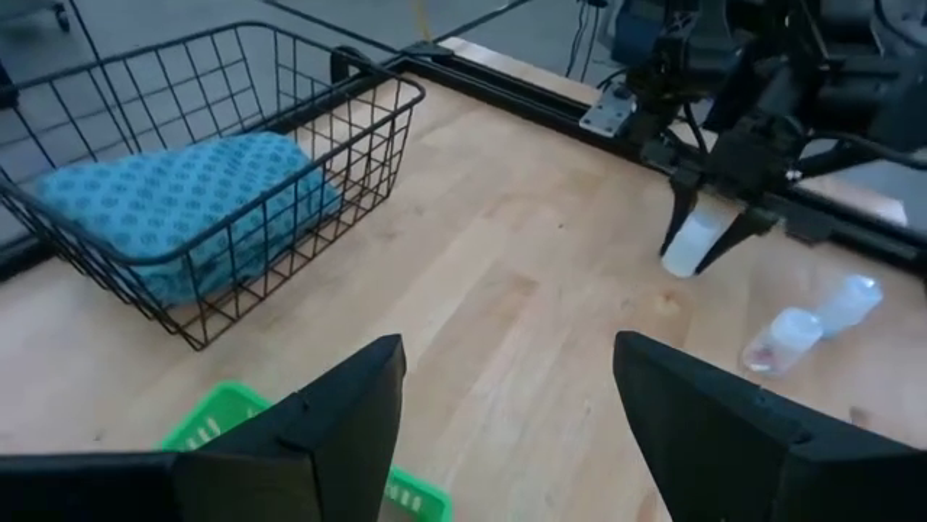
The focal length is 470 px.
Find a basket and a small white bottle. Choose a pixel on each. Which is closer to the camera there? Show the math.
Basket: at (233, 403), depth ≈ 26.9 cm
Small white bottle: at (793, 332), depth ≈ 37.3 cm
Compare the depths: 26.9 < 37.3
Closer: basket
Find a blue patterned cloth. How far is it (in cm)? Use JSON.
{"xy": [147, 200], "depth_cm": 32.9}
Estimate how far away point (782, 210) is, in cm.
41.2
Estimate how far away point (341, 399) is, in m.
0.072
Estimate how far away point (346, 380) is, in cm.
7.9
